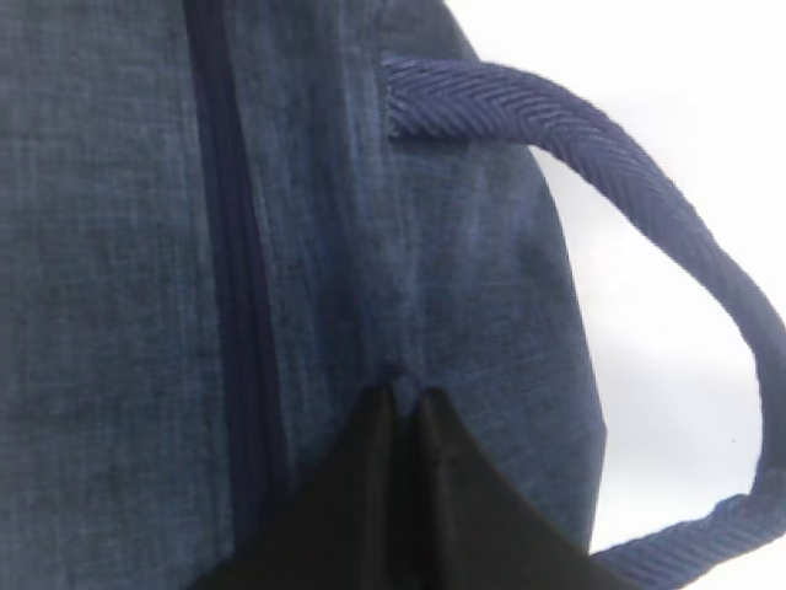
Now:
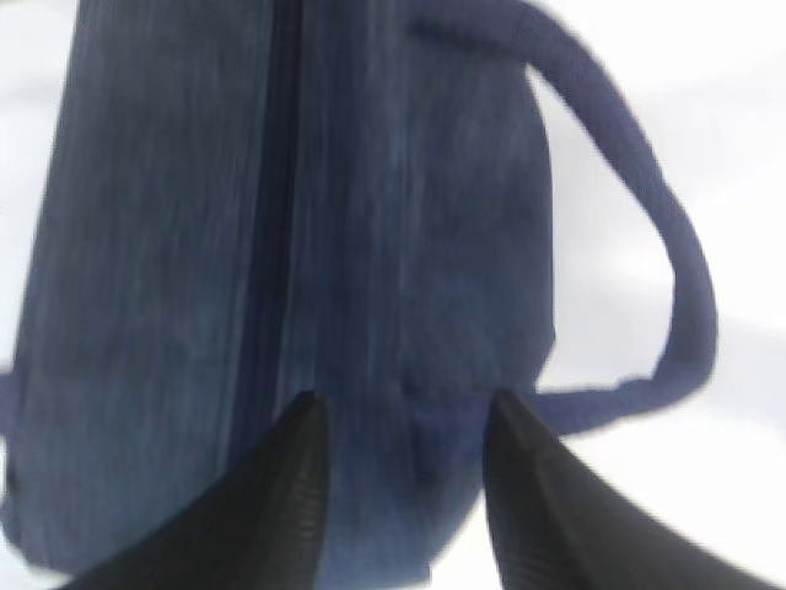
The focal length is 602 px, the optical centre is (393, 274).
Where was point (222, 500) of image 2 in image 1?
on the gripper
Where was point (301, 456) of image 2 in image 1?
on the gripper
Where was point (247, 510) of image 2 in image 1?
on the gripper
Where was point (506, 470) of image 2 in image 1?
on the gripper
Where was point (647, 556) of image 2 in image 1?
on the gripper
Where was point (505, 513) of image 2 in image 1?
on the gripper
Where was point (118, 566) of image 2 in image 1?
on the gripper
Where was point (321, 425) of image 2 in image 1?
on the gripper
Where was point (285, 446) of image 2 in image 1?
on the gripper
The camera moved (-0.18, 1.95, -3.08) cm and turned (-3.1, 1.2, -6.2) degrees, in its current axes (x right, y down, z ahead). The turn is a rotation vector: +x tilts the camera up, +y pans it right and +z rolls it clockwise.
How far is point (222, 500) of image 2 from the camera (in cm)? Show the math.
Same point in image 1: it moves with the camera, so can't triangulate
Estimated depth: about 7.9 cm
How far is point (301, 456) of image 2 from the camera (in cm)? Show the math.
Same point in image 1: it moves with the camera, so can't triangulate
Estimated depth: about 9.3 cm
